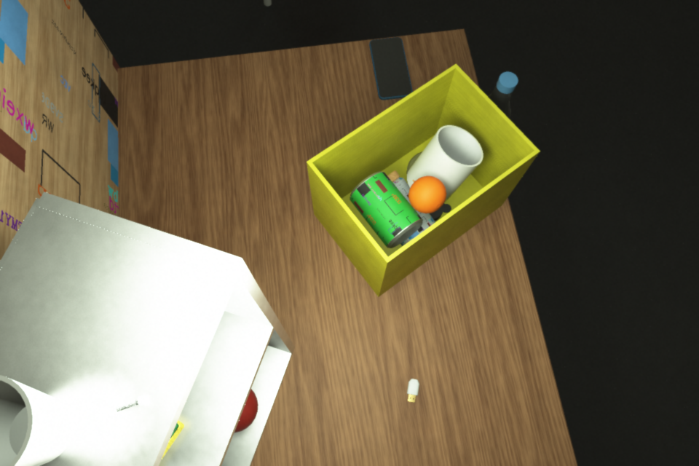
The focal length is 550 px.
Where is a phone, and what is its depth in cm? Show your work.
Position in the image: (390, 68)
Endpoints: (374, 71), (406, 65)
Apparent size = √((406 − 374)² + (71 − 65)²) = 33 px
Real size ≈ 6.9 cm
Depth = focal length × real size ÷ apparent size = 550 × 6.9 ÷ 33 = 115.0 cm
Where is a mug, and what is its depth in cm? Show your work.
Position in the image: (444, 165)
Endpoints: (424, 148), (465, 179)
Apparent size = √((465 − 424)² + (179 − 148)²) = 51 px
Real size ≈ 8.5 cm
Depth = focal length × real size ÷ apparent size = 550 × 8.5 ÷ 51 = 91.7 cm
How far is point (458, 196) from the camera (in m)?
1.067
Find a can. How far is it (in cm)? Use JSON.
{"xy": [385, 209], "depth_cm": 88.0}
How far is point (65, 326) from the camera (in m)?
0.448
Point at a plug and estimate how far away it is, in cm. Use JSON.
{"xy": [413, 389], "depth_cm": 93.9}
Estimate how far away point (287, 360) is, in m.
0.950
